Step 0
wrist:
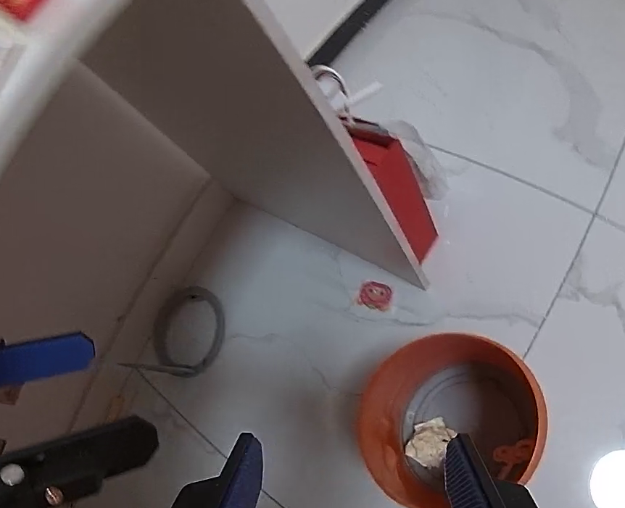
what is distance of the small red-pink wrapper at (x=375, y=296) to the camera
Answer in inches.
33.5 inches
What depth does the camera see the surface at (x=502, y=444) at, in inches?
24.4 inches
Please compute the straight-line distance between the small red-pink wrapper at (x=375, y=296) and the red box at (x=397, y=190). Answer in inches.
10.6 inches
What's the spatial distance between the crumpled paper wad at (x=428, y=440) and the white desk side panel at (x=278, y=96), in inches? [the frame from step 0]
21.9 inches
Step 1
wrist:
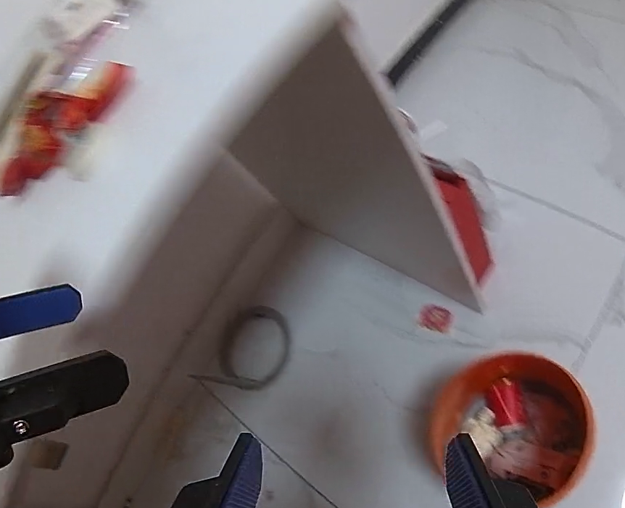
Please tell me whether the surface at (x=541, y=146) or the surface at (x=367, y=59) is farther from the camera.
the surface at (x=541, y=146)
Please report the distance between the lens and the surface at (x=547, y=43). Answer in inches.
43.6 inches
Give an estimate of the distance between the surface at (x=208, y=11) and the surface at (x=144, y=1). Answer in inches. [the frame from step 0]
3.4 inches
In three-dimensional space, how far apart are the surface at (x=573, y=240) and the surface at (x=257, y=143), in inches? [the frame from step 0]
22.8 inches
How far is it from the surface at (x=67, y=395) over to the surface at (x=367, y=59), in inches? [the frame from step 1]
13.8 inches
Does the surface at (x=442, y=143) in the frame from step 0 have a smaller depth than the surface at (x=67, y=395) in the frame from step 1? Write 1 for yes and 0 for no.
0
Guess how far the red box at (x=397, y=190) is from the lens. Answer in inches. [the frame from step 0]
25.5 inches
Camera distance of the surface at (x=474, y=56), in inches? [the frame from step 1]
47.6 inches
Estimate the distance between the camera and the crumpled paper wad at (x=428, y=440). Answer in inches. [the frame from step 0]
25.8 inches
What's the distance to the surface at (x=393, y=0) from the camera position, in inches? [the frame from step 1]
44.7 inches
